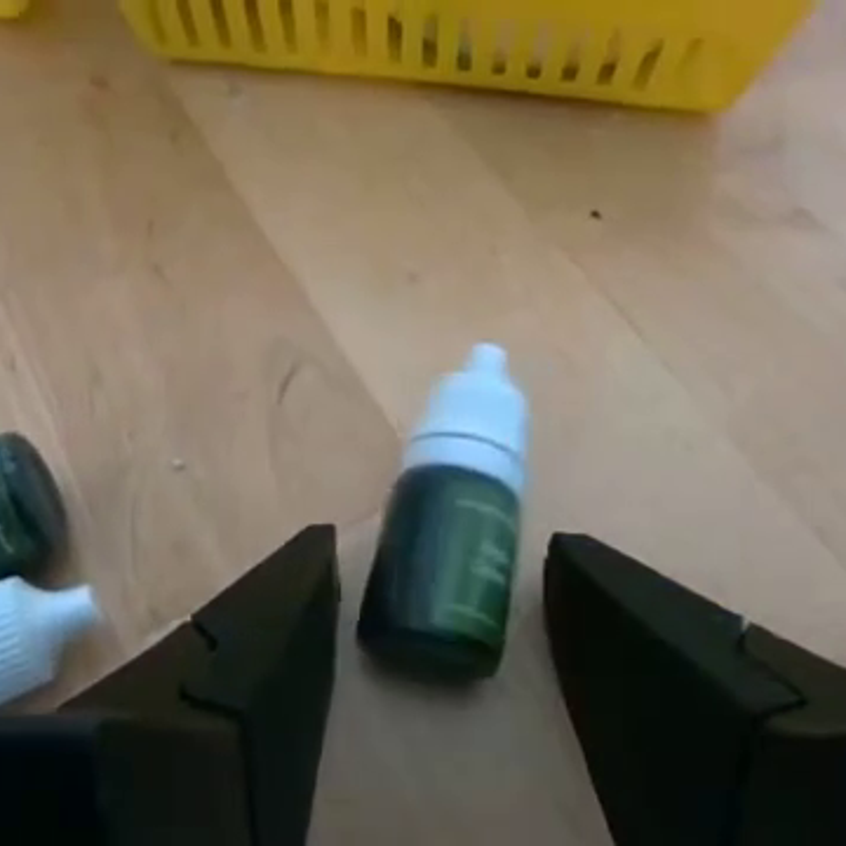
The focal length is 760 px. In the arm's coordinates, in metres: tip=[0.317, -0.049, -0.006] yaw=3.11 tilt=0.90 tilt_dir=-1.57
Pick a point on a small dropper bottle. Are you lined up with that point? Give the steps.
Small dropper bottle: at (435, 609)
Going straight down, the gripper lands at: (435, 556)
Error right in the picture ≈ -0.002 m
Error up in the picture ≈ -0.012 m
Picture right, in the arm's axes = (cos(yaw), sin(yaw)) = (cos(3.11), sin(3.11)) = (-1.000, 0.032)
Picture up, in the arm's axes = (-sin(yaw), cos(yaw)) = (-0.032, -1.000)
Move = error right · picture right + error up · picture up = -0.002 · (-1.000, 0.032) + (-0.012) · (-0.032, -1.000) = (0.002, 0.012) m
New position = tip + move = (0.317, -0.049) + (0.002, 0.012) = (0.319, -0.037) m
Length of the move = √(0.002² + 0.012²) = 0.012 m
Lined up (within 0.02 m)? 0.012 < 0.02, so yes
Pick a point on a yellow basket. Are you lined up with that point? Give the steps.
Yellow basket: at (670, 55)
Going straight down, the gripper lands at: (435, 556)
Error right in the picture ≈ 0.047 m
Error up in the picture ≈ 0.092 m
Picture right, in the arm's axes = (cos(yaw), sin(yaw)) = (cos(3.11), sin(3.11)) = (-1.000, 0.032)
Picture up, in the arm's axes = (-sin(yaw), cos(yaw)) = (-0.032, -1.000)
Move = error right · picture right + error up · picture up = 0.047 · (-1.000, 0.032) + 0.092 · (-0.032, -1.000) = (-0.050, -0.090) m
New position = tip + move = (0.317, -0.049) + (-0.050, -0.090) = (0.267, -0.139) m
Length of the move = √((-0.050)² + (-0.090)²) = 0.103 m
Lined up (within 0.02 m)? 0.103 ≥ 0.02, so no
